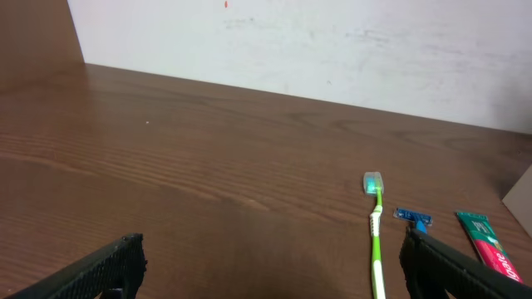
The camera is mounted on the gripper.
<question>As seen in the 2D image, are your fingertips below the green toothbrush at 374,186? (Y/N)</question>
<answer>Y.</answer>
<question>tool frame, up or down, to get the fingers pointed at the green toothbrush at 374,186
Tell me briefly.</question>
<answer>Go down.</answer>
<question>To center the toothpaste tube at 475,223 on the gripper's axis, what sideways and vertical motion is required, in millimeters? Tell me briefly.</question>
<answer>You'd move 246 mm right and 145 mm down.</answer>
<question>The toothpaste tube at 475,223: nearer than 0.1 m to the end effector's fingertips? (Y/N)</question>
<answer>N</answer>
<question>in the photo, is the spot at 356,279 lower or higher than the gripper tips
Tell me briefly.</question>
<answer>In the photo, the spot at 356,279 appears lower than the gripper tips.</answer>
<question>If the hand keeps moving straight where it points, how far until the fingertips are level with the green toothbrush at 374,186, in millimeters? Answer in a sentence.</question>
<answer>Measured along the approach axis, the fingertips are short of the green toothbrush at 374,186 by 228 mm.</answer>
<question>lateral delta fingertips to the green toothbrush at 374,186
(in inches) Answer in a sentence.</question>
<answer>To be in line with the green toothbrush at 374,186, the fingertips should slide 5.5 in right.</answer>
